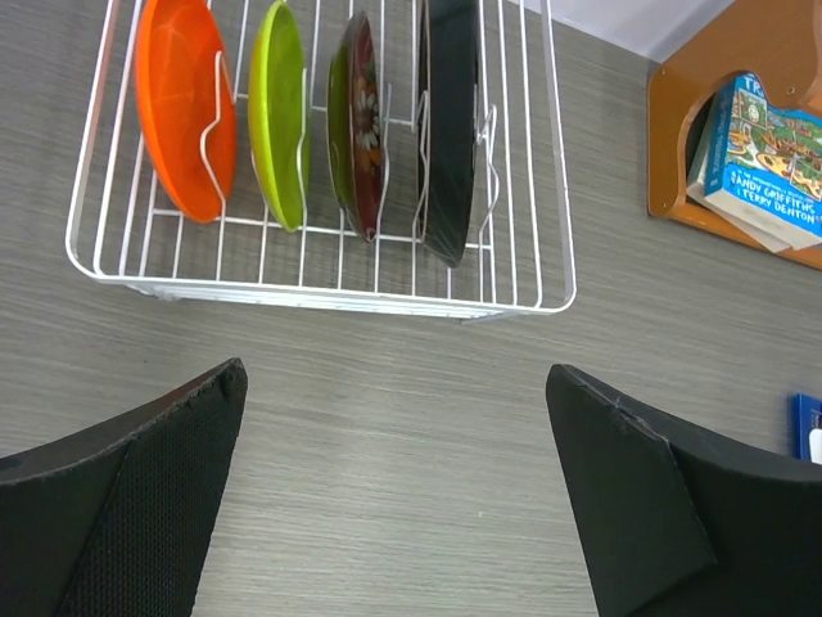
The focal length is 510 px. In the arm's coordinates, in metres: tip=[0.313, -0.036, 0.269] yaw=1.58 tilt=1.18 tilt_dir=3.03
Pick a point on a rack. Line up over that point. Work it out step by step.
Rack: pixel (130, 238)
Going straight down, the gripper lands at: (310, 426)
Offset right in the picture ≈ -0.142 m
Offset up in the picture ≈ 0.134 m
Picture right, in the arm's axes = (cos(yaw), sin(yaw)) = (cos(1.58), sin(1.58)) = (-0.009, 1.000)
Picture up, in the arm's axes = (-sin(yaw), cos(yaw)) = (-1.000, -0.009)
Move = offset right · picture right + offset up · picture up = -0.142 · (-0.009, 1.000) + 0.134 · (-1.000, -0.009) = (-0.133, -0.143) m
Target = tip + move = (0.313, -0.036) + (-0.133, -0.143) = (0.180, -0.179) m
Length of the move = √((-0.133)² + (-0.143)²) = 0.195 m
Lined up to begin with (within 0.02 m)? 0.195 ≥ 0.02, so no
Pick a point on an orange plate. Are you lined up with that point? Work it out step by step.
Orange plate: pixel (177, 35)
Going straight down, the gripper lands at: (310, 426)
Offset right in the picture ≈ -0.105 m
Offset up in the picture ≈ 0.222 m
Picture right, in the arm's axes = (cos(yaw), sin(yaw)) = (cos(1.58), sin(1.58)) = (-0.009, 1.000)
Picture up, in the arm's axes = (-sin(yaw), cos(yaw)) = (-1.000, -0.009)
Move = offset right · picture right + offset up · picture up = -0.105 · (-0.009, 1.000) + 0.222 · (-1.000, -0.009) = (-0.221, -0.107) m
Target = tip + move = (0.313, -0.036) + (-0.221, -0.107) = (0.092, -0.143) m
Length of the move = √((-0.221)² + (-0.107)²) = 0.246 m
Lined up (within 0.02 m)? 0.246 ≥ 0.02, so no
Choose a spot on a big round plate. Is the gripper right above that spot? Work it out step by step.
Big round plate: pixel (450, 50)
Going straight down, the gripper lands at: (310, 426)
Offset right in the picture ≈ 0.040 m
Offset up in the picture ≈ 0.175 m
Picture right, in the arm's axes = (cos(yaw), sin(yaw)) = (cos(1.58), sin(1.58)) = (-0.009, 1.000)
Picture up, in the arm's axes = (-sin(yaw), cos(yaw)) = (-1.000, -0.009)
Move = offset right · picture right + offset up · picture up = 0.040 · (-0.009, 1.000) + 0.175 · (-1.000, -0.009) = (-0.175, 0.038) m
Target = tip + move = (0.313, -0.036) + (-0.175, 0.038) = (0.138, 0.002) m
Length of the move = √((-0.175)² + 0.038²) = 0.179 m
Lined up (within 0.02 m)? 0.179 ≥ 0.02, so no
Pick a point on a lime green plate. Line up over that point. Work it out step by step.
Lime green plate: pixel (278, 63)
Going straight down, the gripper lands at: (310, 426)
Offset right in the picture ≈ -0.045 m
Offset up in the picture ≈ 0.203 m
Picture right, in the arm's axes = (cos(yaw), sin(yaw)) = (cos(1.58), sin(1.58)) = (-0.009, 1.000)
Picture up, in the arm's axes = (-sin(yaw), cos(yaw)) = (-1.000, -0.009)
Move = offset right · picture right + offset up · picture up = -0.045 · (-0.009, 1.000) + 0.203 · (-1.000, -0.009) = (-0.203, -0.047) m
Target = tip + move = (0.313, -0.036) + (-0.203, -0.047) = (0.110, -0.083) m
Length of the move = √((-0.203)² + (-0.047)²) = 0.208 m
Lined up to begin with (within 0.02 m)? 0.208 ≥ 0.02, so no
